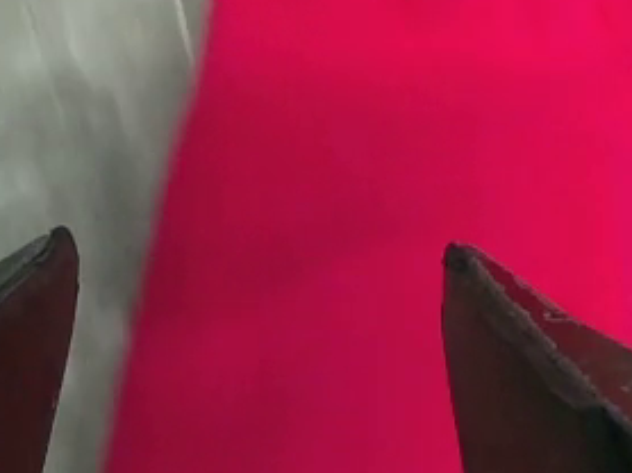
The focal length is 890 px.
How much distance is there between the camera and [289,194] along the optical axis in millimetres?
242

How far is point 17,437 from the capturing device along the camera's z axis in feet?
0.398

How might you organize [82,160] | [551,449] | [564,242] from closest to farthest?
1. [551,449]
2. [82,160]
3. [564,242]

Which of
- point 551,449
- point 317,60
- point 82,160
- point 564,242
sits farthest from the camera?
point 564,242

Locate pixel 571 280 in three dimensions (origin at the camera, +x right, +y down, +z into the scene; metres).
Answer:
(0.079, 0.013, 0.281)

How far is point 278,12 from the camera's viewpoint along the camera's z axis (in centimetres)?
24.0

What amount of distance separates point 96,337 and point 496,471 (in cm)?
13.7

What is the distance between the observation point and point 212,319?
0.237 meters

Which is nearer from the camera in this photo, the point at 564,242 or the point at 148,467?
the point at 148,467

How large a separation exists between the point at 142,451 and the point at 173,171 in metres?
0.072

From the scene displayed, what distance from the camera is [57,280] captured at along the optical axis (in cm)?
13.9

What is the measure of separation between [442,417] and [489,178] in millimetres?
71

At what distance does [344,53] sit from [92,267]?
0.090m

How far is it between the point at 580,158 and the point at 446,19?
63 mm

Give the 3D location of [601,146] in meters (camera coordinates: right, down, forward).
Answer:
(0.091, -0.029, 0.285)

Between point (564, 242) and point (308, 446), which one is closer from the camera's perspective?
point (308, 446)

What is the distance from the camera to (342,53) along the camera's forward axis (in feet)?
0.808

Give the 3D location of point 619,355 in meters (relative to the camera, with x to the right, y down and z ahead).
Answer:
(0.033, 0.013, 0.099)

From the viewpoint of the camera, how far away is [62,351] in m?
0.143

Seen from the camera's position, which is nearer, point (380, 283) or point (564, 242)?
point (380, 283)

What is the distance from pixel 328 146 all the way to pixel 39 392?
132mm

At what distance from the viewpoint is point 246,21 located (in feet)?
0.779

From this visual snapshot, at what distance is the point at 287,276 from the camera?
24.4 centimetres
